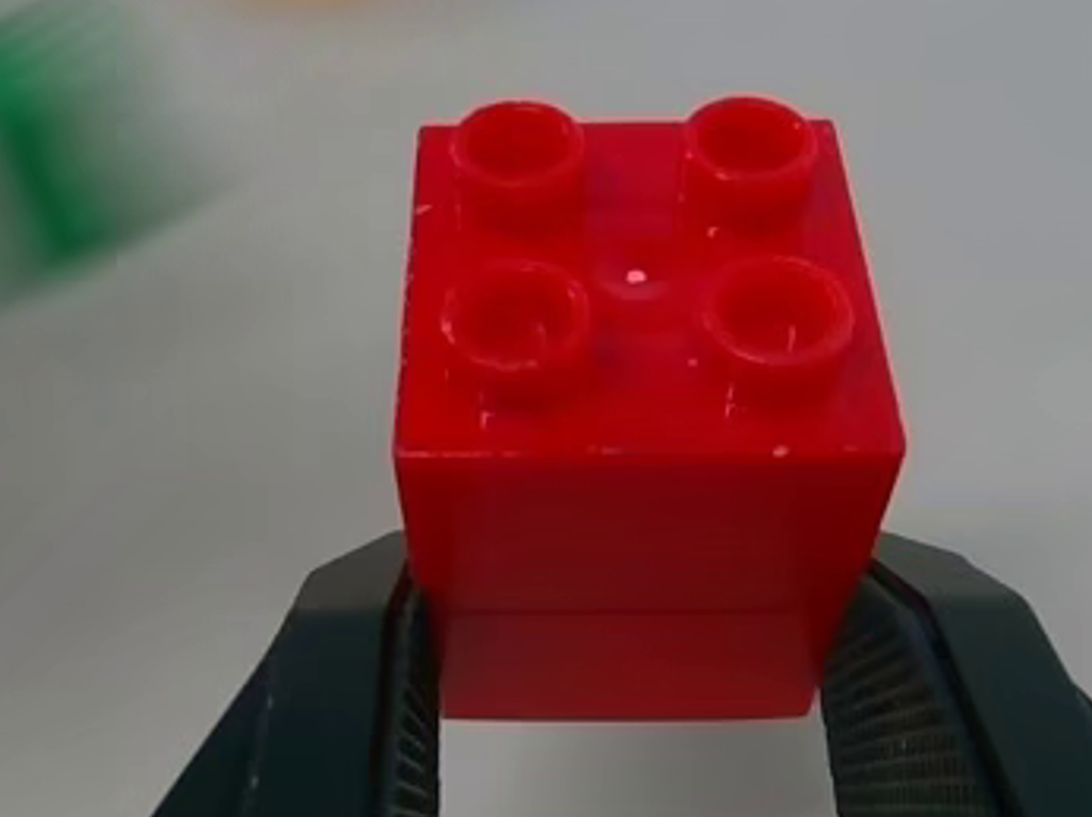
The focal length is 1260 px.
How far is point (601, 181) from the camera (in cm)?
8.7
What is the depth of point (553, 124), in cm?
8.4
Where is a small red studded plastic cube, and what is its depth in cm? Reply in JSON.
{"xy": [642, 392], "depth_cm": 7.7}
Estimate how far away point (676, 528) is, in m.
0.080
